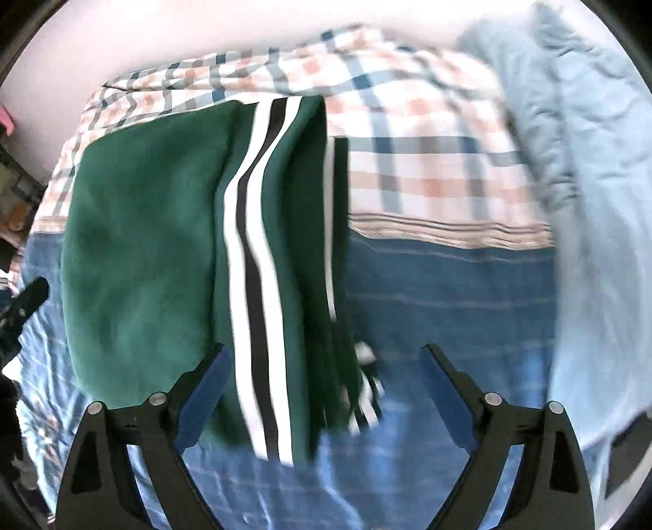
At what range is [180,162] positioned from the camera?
0.18m

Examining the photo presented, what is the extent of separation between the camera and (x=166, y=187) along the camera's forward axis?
6.99 inches
